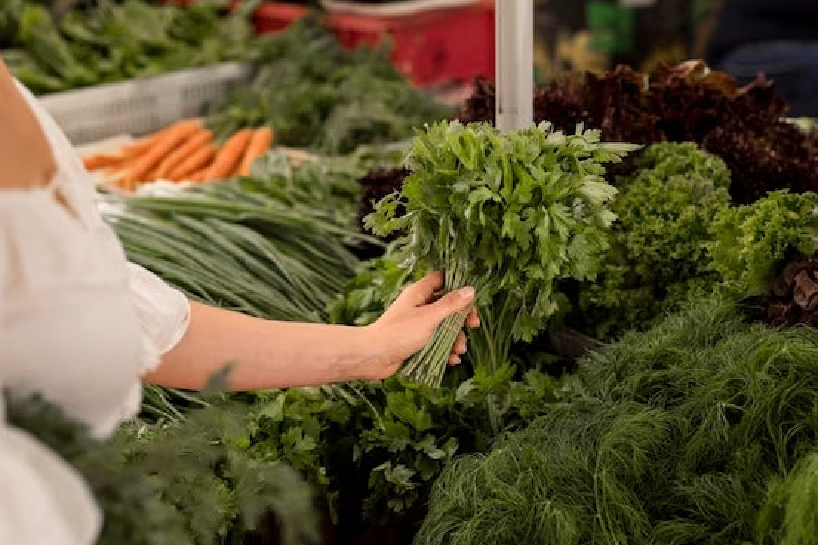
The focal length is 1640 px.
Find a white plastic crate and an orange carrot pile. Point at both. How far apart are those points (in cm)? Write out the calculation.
White plastic crate: at (143, 101), depth: about 322.3 cm
Orange carrot pile: at (183, 156), depth: about 297.4 cm
Offset in the image plane: about 17.5 cm
Depth offset = 322.3 - 297.4 = 24.9 cm
Straight-line distance = sqrt(offset in the image plane^2 + depth offset^2) = sqrt(17.5^2 + 24.9^2) = 30.4 cm
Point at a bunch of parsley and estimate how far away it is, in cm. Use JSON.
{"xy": [500, 225], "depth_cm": 189.1}
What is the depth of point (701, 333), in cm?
193.4
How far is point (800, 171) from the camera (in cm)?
224.9
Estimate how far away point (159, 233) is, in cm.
231.4
